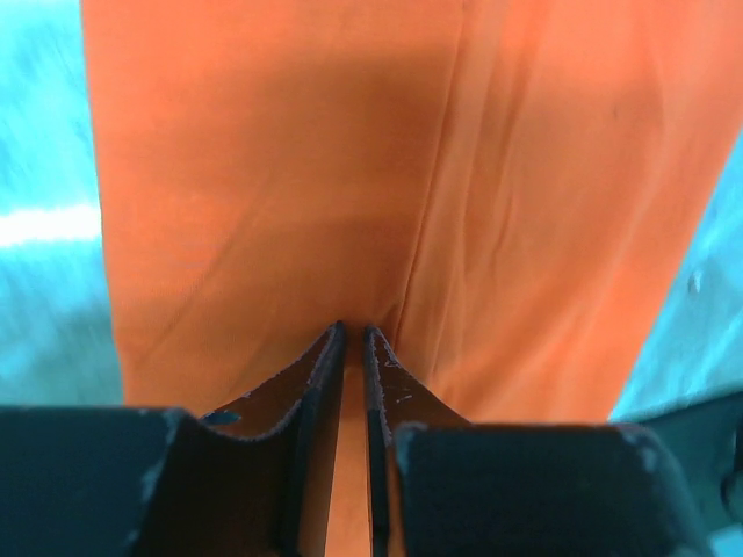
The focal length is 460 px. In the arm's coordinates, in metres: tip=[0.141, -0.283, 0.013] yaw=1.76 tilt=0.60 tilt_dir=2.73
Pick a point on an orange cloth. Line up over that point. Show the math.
Orange cloth: at (478, 179)
Spot straight below the gripper: (350, 332)
Offset right in the picture ≈ 0.046 m
Offset up in the picture ≈ 0.047 m
Picture right, in the arm's axes = (cos(yaw), sin(yaw)) = (cos(1.76), sin(1.76)) = (-0.188, 0.982)
Picture up, in the arm's axes = (-sin(yaw), cos(yaw)) = (-0.982, -0.188)
Move = offset right · picture right + offset up · picture up = 0.046 · (-0.188, 0.982) + 0.047 · (-0.982, -0.188) = (-0.055, 0.036) m
New position = tip + move = (0.141, -0.283) + (-0.055, 0.036) = (0.086, -0.247) m
Length of the move = √((-0.055)² + 0.036²) = 0.066 m
Lined up already (within 0.02 m)? 0.066 ≥ 0.02, so no
